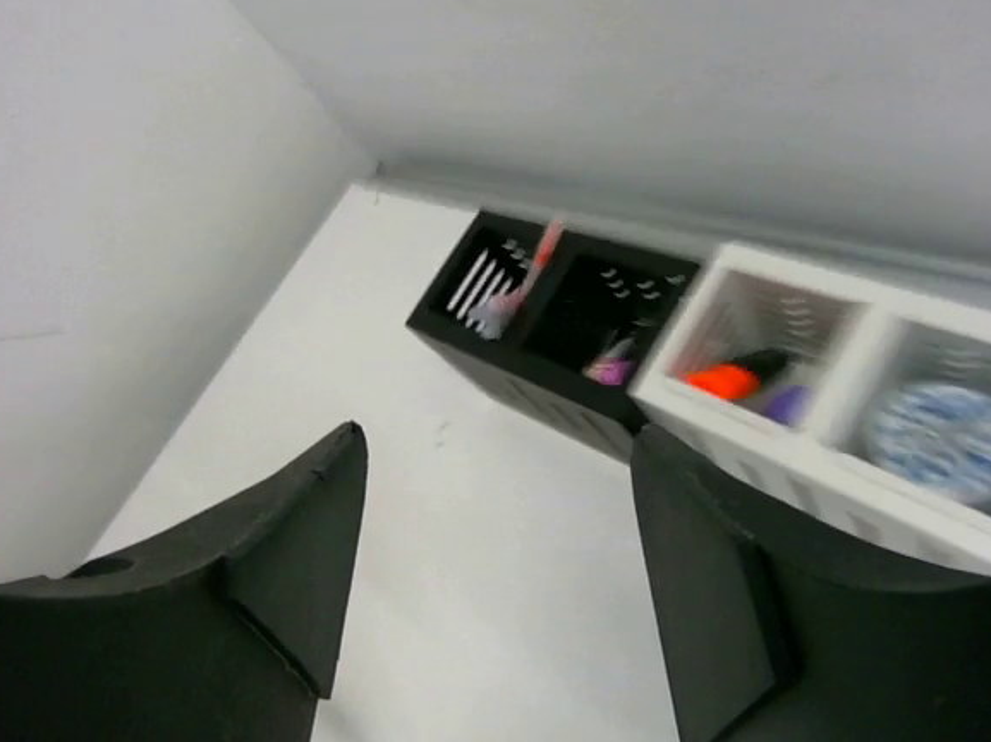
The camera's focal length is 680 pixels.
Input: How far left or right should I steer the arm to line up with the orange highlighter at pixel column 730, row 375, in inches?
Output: 4.9 in right
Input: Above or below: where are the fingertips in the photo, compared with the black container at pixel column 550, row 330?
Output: Below
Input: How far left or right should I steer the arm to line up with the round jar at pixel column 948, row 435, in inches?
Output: 8.3 in right
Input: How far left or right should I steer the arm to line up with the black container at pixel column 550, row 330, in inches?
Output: 1.2 in right
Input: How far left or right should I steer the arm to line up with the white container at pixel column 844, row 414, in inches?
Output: 6.2 in right
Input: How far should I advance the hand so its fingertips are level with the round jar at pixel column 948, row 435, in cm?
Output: About 9.0 cm
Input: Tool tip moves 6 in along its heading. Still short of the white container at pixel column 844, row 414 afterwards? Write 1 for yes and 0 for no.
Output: 0
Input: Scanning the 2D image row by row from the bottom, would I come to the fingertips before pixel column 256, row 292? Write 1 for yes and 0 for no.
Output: 1
